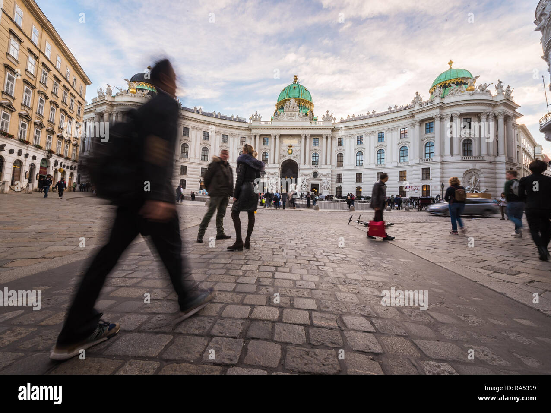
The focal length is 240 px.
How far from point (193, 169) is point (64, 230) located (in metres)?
41.3

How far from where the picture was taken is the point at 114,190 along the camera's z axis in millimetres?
1538

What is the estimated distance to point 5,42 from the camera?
20363mm

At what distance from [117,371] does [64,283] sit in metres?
1.88

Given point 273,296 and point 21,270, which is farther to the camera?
point 21,270

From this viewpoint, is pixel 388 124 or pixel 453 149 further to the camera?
pixel 388 124

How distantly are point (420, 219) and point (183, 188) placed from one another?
38993 mm

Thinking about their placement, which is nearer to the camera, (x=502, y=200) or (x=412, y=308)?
(x=412, y=308)

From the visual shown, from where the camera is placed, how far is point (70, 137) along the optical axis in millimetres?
33349

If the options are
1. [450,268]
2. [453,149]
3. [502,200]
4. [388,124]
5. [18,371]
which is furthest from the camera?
[388,124]

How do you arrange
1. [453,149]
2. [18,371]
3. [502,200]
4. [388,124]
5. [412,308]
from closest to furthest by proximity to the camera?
[18,371], [412,308], [502,200], [453,149], [388,124]

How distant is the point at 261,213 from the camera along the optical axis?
16.4 metres

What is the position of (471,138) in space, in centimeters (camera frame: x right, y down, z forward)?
(2892, -1007, 3442)

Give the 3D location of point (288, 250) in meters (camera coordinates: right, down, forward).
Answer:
(0.26, 0.85, 4.60)

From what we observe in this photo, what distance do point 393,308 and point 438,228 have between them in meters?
8.66

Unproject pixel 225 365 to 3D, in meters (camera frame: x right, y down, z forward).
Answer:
(-0.28, 0.88, 1.31)

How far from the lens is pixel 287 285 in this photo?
8.78ft

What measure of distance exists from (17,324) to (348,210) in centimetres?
2577

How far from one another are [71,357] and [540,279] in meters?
5.04

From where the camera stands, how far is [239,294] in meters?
2.38

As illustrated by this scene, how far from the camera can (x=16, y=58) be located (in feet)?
71.3

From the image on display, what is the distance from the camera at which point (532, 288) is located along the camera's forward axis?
2795 millimetres

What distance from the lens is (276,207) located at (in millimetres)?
25000
